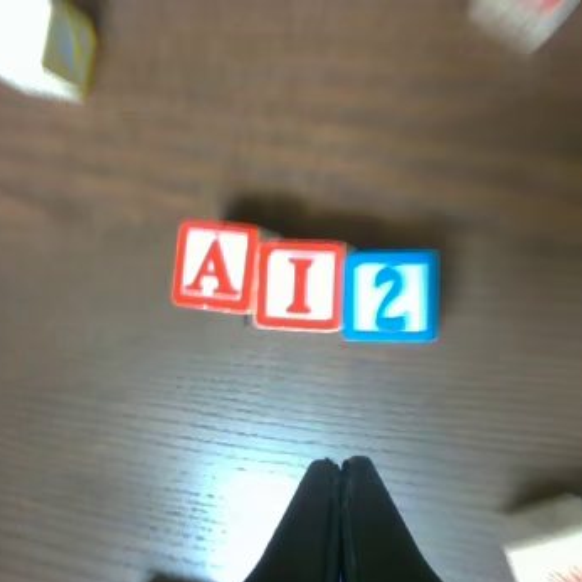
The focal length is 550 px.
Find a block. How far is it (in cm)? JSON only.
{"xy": [392, 276], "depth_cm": 18.0}
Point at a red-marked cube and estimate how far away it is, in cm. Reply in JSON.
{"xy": [216, 244], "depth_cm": 19.3}
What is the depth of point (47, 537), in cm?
23.8
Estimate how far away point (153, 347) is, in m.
0.23
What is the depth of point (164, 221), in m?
0.23
